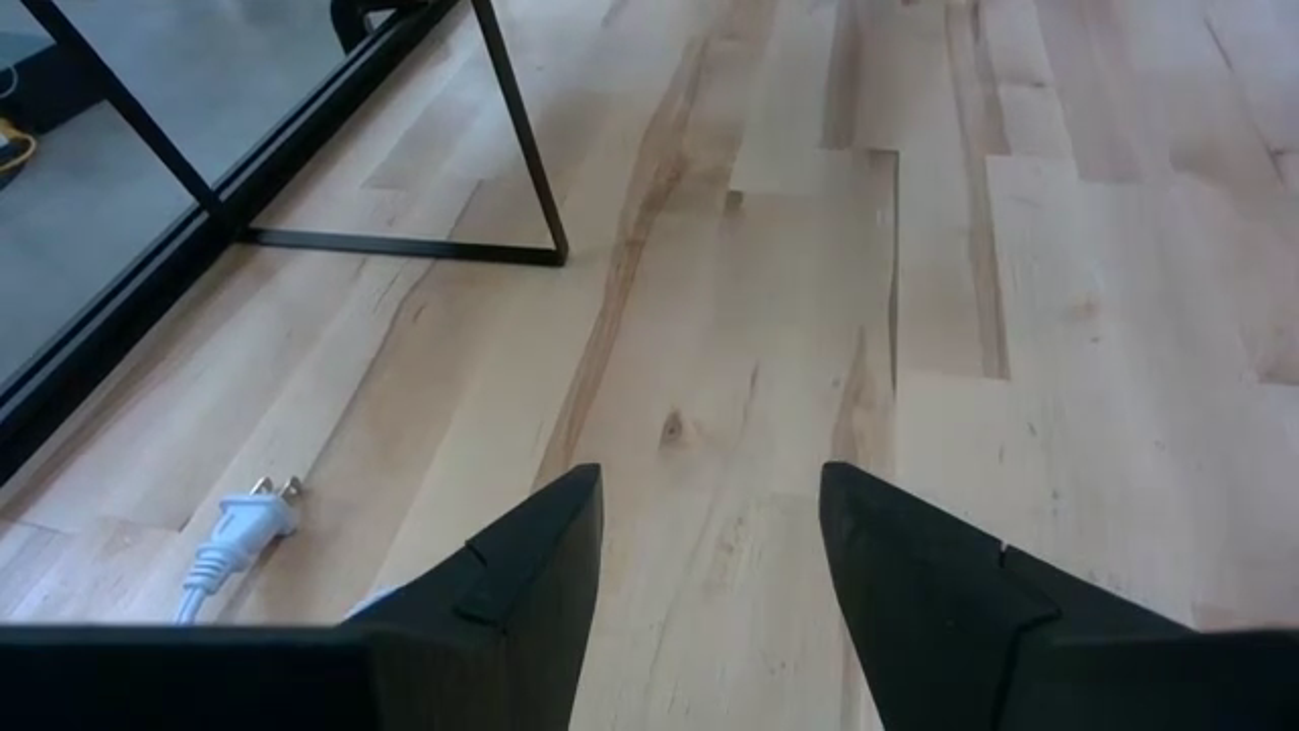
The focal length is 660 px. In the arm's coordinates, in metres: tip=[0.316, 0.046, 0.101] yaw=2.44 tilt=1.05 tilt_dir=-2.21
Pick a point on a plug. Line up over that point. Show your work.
Plug: at (240, 520)
Where the gripper would land: (732, 680)
Error right in the image ≈ -0.170 m
Error up in the image ≈ 0.051 m
Image right, in the arm's axes = (cos(yaw), sin(yaw)) = (cos(2.44), sin(2.44)) = (-0.764, 0.645)
Image up, in the arm's axes = (-sin(yaw), cos(yaw)) = (-0.645, -0.764)
Move = error right * image right + error up * image up = -0.170 * (-0.764, 0.645) + 0.051 * (-0.645, -0.764) = (0.097, -0.149) m
Target = tip + move = (0.316, 0.046) + (0.097, -0.149) = (0.413, -0.103) m
Distance to move = sqrt(0.097^2 + (-0.149)^2) = 0.178 m
Already lined up (within 0.02 m)? 0.178 >= 0.02, so no
